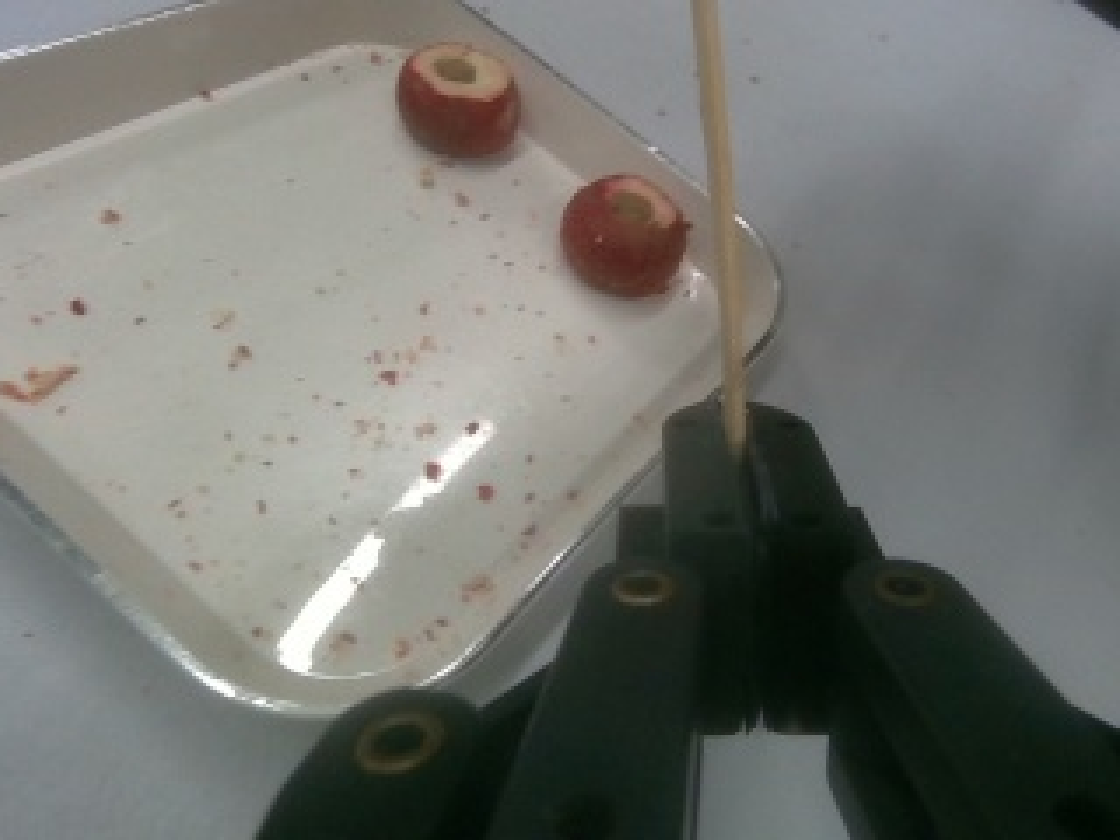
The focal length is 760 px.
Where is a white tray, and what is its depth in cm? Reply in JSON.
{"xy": [127, 579], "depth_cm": 11.9}
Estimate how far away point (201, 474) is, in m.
0.135
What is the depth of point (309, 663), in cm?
12.6
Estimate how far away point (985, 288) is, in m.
0.242
